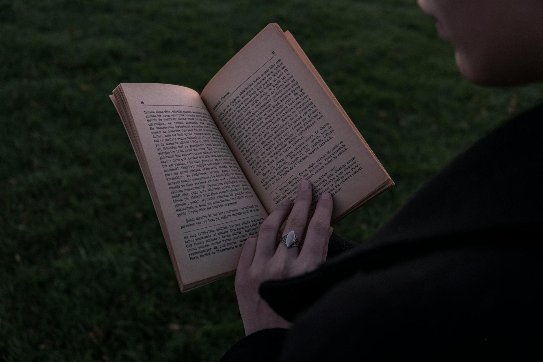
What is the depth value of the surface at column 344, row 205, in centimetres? 42.5 cm
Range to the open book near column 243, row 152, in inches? 18.8 in
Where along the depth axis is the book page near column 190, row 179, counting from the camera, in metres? 0.433 m
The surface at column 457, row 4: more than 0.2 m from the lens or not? yes
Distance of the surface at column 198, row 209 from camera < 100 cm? yes
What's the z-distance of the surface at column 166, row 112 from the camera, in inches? 17.9 in
